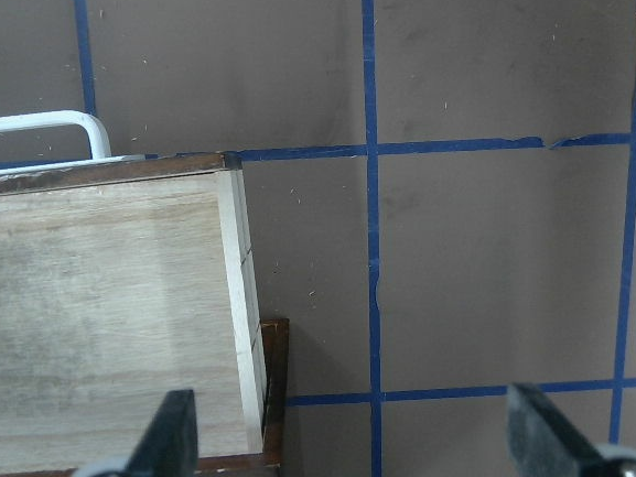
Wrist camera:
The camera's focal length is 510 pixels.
the handle left/right of gripper: Left.
gripper-frame up/down to the handle: 0.099 meters up.
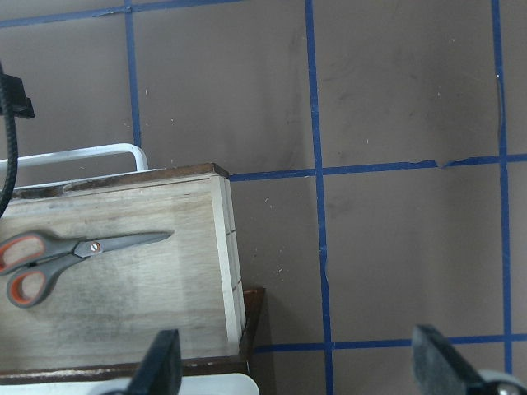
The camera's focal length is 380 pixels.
the handle @ <28, 247> left/right of gripper: Left.
